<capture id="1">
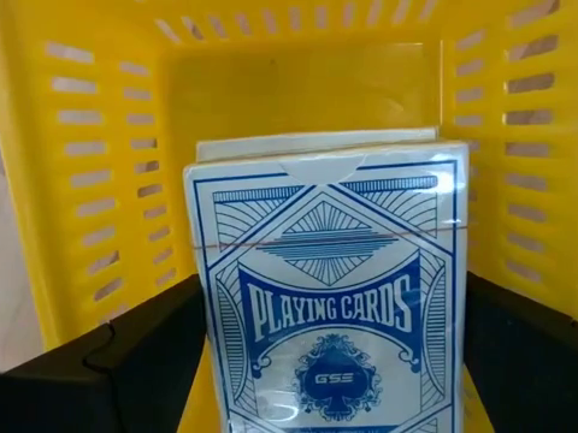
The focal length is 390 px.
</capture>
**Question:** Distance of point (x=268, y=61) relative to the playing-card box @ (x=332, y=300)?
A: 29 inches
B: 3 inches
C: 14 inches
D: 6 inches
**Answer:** B

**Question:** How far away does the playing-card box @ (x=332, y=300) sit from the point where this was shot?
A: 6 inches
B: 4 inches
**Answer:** B

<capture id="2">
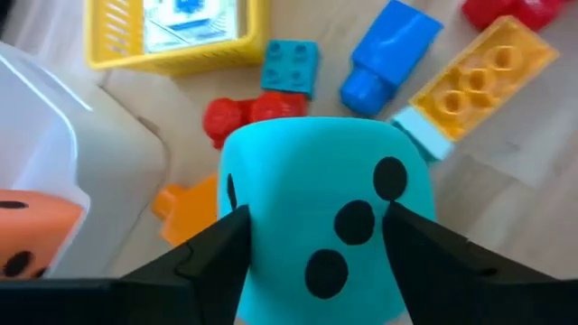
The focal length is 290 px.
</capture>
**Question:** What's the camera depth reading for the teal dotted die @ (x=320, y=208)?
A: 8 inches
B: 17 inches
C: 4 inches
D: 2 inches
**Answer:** C

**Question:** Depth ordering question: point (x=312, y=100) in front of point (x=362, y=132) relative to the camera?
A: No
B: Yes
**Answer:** A

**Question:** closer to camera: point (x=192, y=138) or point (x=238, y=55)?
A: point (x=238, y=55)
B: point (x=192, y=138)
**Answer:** A

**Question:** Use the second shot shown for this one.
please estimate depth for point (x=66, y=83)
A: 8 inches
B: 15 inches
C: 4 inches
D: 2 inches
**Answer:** A

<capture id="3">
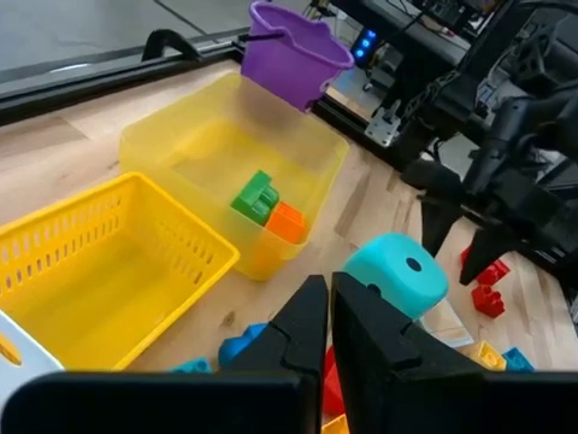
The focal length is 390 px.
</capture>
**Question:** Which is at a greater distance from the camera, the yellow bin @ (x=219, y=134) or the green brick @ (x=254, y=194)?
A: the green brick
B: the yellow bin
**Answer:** B

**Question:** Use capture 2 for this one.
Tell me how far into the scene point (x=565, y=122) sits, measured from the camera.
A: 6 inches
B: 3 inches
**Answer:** A

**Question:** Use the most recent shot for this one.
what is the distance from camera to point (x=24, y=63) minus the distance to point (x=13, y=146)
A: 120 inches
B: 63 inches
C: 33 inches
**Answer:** B

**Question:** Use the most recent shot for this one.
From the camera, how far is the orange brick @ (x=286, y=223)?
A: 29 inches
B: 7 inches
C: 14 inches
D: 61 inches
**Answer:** C

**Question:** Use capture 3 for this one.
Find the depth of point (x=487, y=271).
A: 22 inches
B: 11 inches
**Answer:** A

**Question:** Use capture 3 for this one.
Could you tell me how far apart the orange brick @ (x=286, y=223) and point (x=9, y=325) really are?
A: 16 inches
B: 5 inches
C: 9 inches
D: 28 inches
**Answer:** C

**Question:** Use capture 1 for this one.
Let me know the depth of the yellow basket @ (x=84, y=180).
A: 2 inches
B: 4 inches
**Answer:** B

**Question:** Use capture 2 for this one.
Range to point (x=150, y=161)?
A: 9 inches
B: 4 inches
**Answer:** A

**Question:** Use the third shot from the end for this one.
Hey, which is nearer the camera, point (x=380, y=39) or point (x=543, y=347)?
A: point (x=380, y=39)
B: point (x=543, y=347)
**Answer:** B

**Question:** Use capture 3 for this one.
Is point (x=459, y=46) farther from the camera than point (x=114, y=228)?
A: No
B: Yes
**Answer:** B

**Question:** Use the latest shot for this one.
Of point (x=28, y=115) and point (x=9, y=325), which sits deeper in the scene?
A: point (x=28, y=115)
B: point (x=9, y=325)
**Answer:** A

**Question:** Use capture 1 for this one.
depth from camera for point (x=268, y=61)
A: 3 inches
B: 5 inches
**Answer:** B

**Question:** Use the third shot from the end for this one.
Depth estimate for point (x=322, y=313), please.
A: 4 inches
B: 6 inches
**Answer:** A

